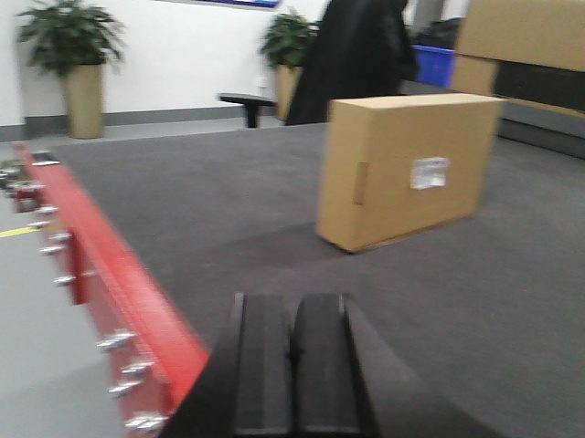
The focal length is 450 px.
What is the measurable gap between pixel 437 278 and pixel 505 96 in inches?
35.75

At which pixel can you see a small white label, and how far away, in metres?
[430, 171], 0.525 metres

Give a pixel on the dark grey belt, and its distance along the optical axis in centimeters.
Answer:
[228, 209], 59.1 centimeters

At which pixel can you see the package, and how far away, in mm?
(402, 169), 492 mm

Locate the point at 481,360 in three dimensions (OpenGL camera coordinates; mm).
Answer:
(147, -120, -358)

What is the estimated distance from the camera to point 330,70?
1750 mm

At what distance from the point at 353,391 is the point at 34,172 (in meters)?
0.64

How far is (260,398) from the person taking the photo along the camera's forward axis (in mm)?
79

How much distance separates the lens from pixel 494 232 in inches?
22.93

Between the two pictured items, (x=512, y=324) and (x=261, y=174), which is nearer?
(x=512, y=324)

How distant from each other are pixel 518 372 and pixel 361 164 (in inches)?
8.76

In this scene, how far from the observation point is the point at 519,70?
1163 mm

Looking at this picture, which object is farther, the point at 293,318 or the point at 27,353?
the point at 27,353

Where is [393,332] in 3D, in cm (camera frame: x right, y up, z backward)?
(8.5, -10.5, -38.1)

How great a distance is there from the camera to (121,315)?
395mm

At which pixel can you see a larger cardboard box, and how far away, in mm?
[525, 50], 1144 mm

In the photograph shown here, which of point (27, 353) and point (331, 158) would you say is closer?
point (331, 158)

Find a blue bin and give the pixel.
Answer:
(433, 63)

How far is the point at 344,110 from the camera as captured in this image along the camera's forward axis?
45.7 centimetres

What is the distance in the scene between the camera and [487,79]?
1230 millimetres

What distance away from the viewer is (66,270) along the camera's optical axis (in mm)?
552

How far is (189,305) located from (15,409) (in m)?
1.12
